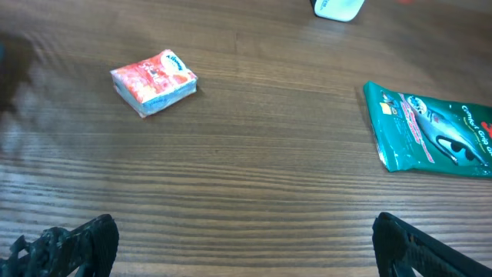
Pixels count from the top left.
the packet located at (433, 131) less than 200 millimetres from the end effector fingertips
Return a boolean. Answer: false
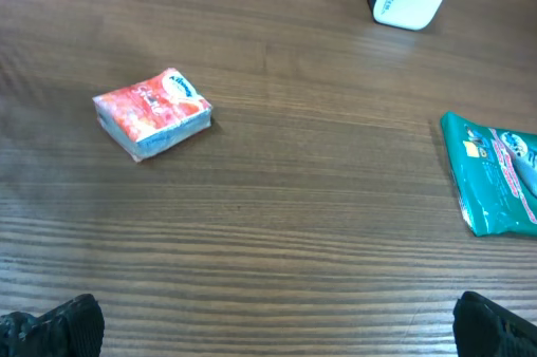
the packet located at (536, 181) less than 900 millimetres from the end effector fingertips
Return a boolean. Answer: true
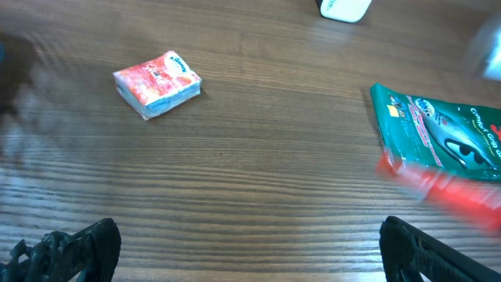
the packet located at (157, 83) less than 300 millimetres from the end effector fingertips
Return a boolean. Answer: true
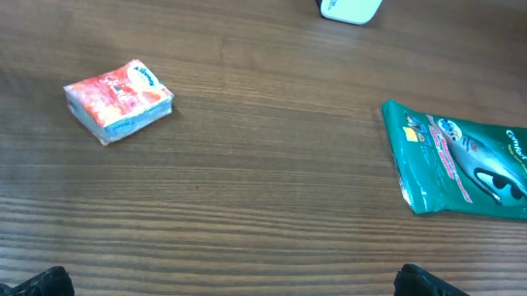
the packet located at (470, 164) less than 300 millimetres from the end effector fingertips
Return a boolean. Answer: false
